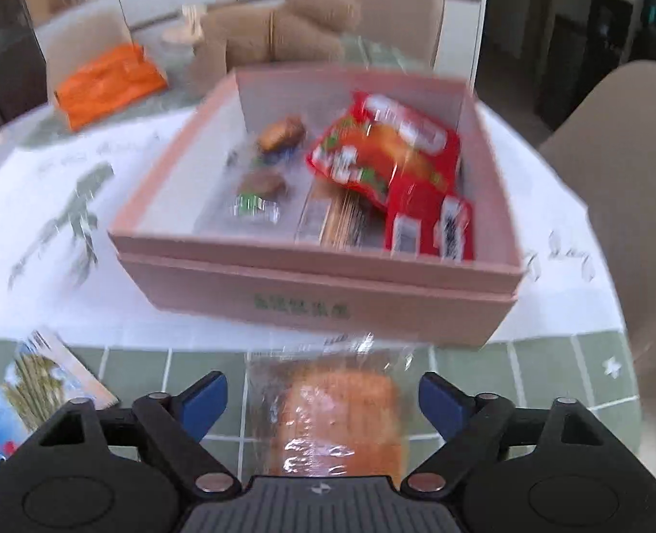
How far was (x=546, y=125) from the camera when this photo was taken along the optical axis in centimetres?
175.4

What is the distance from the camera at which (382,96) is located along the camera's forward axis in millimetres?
270

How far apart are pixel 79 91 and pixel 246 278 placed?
439 millimetres

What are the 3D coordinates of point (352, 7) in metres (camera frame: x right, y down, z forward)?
(0.031, -0.319, 0.358)

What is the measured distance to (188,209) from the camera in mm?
233

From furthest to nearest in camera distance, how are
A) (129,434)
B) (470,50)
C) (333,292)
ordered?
1. (470,50)
2. (333,292)
3. (129,434)

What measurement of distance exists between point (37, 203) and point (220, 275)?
30.8 centimetres

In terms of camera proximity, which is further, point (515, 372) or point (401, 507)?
point (515, 372)

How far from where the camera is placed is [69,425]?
6.4 centimetres

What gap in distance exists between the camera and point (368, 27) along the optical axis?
0.688 m

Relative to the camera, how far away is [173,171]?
8.21 inches

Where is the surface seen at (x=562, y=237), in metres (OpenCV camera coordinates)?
(0.178, -0.026, 0.232)

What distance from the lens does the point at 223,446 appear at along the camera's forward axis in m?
0.157

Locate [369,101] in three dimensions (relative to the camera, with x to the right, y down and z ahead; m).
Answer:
(0.030, -0.121, 0.242)

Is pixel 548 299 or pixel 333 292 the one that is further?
pixel 548 299

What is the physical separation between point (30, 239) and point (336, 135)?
0.302 metres

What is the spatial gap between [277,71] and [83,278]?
224mm

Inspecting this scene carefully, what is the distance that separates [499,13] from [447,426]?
3.448m

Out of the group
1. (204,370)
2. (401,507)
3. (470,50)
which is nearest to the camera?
(401,507)

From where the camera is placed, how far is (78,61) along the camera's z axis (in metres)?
0.837

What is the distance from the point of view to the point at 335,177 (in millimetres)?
206

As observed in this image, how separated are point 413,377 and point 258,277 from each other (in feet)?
0.306

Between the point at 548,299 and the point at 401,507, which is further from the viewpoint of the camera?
the point at 548,299
